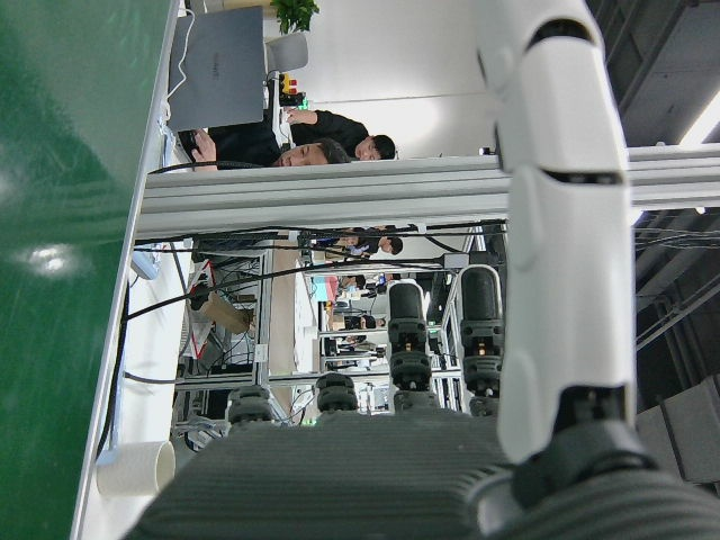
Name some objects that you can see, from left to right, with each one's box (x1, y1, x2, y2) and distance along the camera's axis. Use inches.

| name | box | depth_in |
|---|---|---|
| white paper roll | [97, 441, 176, 496] | 31.1 |
| aluminum profile beam | [136, 144, 720, 240] | 19.4 |
| gray laptop | [168, 7, 266, 132] | 46.1 |

